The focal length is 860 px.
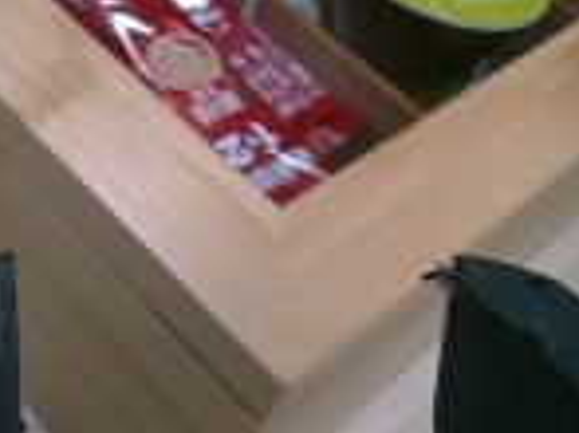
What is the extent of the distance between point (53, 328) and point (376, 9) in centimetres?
10.5

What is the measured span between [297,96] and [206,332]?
78mm

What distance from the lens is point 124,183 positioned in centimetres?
13.6

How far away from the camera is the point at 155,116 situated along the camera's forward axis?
5.79 inches

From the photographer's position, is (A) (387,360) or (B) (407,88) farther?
(B) (407,88)

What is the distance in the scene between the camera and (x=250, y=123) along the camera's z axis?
17.3cm

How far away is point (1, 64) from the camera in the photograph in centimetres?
14.5

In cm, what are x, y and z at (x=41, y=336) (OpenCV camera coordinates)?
(-5.2, 2.5, 17.2)

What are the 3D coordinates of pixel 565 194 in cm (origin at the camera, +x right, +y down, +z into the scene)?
(6.2, -0.4, 20.9)

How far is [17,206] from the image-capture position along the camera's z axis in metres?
0.15

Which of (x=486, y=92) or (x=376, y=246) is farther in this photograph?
(x=486, y=92)

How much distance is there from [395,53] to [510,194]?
0.06m

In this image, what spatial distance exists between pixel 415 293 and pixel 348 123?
0.06m

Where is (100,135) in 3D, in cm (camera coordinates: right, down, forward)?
(-3.2, -1.3, 14.1)

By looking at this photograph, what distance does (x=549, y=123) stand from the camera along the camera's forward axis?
0.18 meters

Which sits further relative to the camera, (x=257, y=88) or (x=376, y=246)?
(x=257, y=88)

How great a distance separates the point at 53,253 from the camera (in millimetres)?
152

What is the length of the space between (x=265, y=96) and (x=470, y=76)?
5.4 cm

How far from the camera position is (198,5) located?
0.20m

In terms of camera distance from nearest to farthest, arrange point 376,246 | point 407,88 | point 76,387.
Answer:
point 376,246
point 76,387
point 407,88

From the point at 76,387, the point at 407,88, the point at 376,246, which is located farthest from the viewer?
the point at 407,88

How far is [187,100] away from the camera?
6.72 inches
